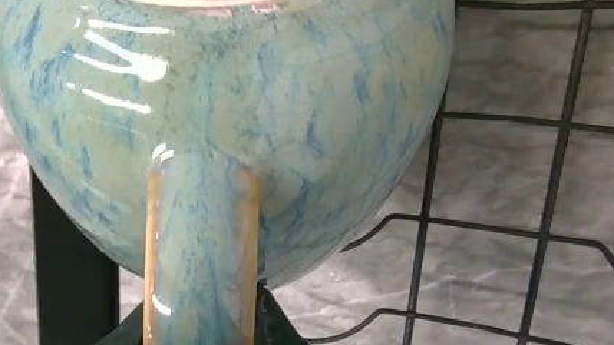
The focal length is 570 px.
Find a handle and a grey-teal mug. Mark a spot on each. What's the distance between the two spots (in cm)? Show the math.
Handle: at (202, 193), depth ≈ 9.6 cm
Grey-teal mug: at (223, 60), depth ≈ 9.4 cm
Gap in the image plane ≈ 2.3 cm
Depth gap = 9.6 − 9.4 = 0.2 cm
Straight-line distance = √(gap in the image plane² + depth gap²) = √(2.3² + 0.2²) = 2.3 cm
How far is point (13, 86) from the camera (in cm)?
11.6
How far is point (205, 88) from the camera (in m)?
0.10
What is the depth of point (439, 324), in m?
0.22
